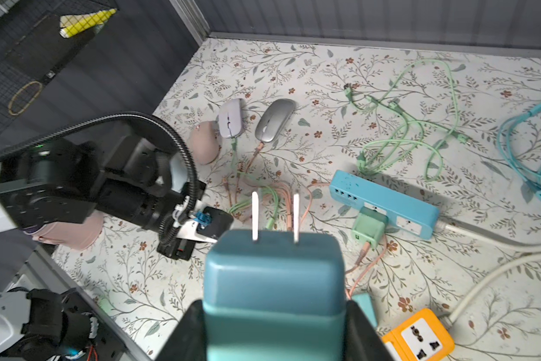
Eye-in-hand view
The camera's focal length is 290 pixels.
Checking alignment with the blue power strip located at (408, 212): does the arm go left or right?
Confirmed: right.

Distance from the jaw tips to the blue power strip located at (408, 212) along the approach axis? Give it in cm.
Looks like 27.6 centimetres.

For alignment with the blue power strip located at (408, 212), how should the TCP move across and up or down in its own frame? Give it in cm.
Shift 18.3 centimetres right and 16.9 centimetres down.

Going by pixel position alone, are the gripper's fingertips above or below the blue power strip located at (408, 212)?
The gripper's fingertips appear below the blue power strip located at (408, 212) in the shot.

